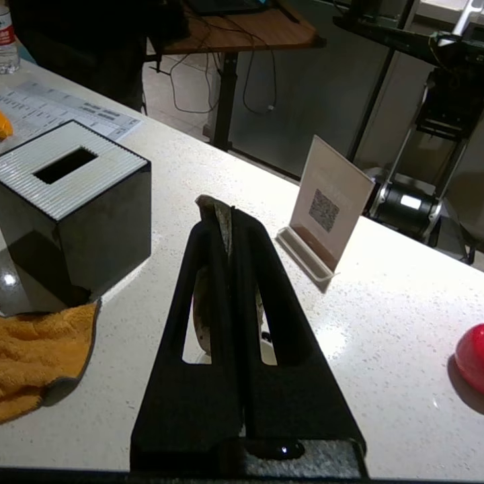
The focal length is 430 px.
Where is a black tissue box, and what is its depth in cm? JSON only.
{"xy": [69, 182], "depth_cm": 46.5}
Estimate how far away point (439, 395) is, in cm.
46.5
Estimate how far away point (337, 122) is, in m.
1.575
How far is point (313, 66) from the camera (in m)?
1.501
